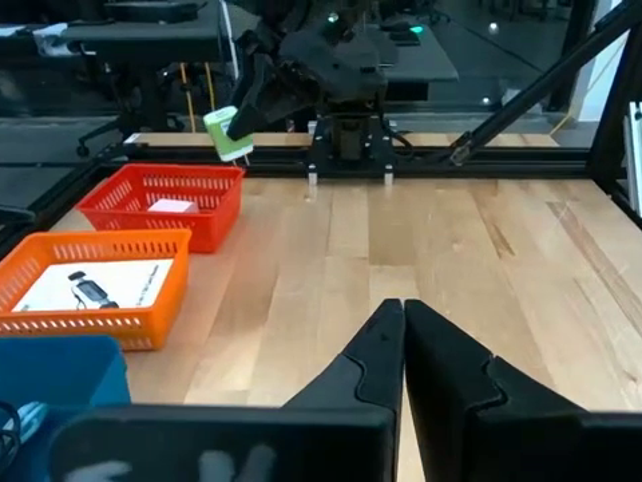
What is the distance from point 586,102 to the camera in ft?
9.257

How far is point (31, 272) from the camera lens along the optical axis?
1.351 feet

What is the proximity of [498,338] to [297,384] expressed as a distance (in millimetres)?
176

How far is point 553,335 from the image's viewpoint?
1.185ft

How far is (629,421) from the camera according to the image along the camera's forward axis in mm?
32

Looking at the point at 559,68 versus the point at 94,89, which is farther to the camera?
the point at 94,89

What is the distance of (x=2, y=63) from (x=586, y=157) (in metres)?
2.116

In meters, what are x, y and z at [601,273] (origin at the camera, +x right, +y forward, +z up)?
(0.291, 0.426, -0.034)

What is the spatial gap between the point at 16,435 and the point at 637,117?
2.347 feet

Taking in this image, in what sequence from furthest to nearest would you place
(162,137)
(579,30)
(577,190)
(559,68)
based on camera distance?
(579,30)
(162,137)
(577,190)
(559,68)

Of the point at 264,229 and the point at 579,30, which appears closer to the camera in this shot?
the point at 264,229

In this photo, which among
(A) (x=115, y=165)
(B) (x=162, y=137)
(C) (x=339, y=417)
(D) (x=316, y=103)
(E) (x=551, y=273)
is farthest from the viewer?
(B) (x=162, y=137)

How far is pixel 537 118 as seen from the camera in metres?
2.929

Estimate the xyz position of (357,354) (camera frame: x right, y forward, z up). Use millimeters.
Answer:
(6, 74, -19)

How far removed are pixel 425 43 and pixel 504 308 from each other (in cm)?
87.9

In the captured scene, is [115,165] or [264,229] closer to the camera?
[264,229]

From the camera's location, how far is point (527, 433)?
0.043m

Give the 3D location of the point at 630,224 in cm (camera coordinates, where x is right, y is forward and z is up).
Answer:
(38.0, 50.1, 2.1)

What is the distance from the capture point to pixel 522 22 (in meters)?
2.980

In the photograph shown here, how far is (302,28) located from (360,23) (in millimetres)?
59

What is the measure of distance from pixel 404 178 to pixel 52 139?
3.261m

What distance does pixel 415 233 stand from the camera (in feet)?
1.650

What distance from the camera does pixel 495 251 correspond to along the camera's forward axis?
1.535ft
